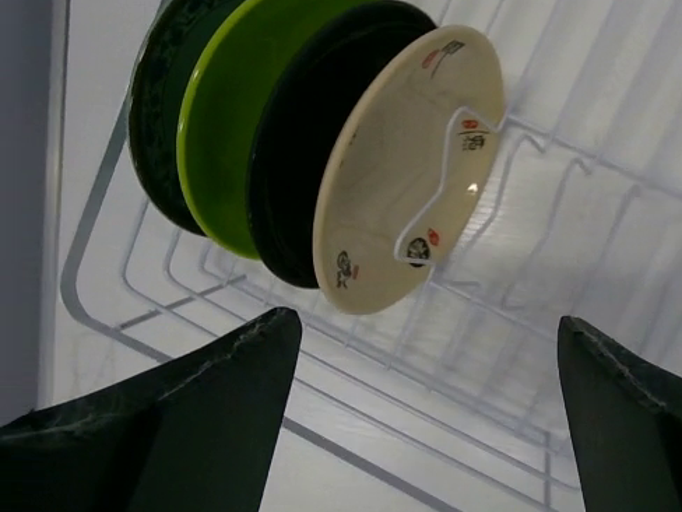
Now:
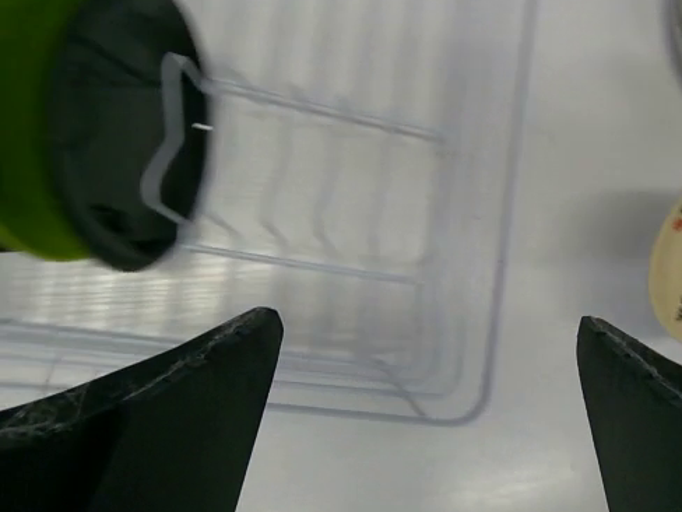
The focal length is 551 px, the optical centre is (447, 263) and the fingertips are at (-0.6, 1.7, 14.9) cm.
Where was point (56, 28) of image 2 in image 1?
[307, 39]
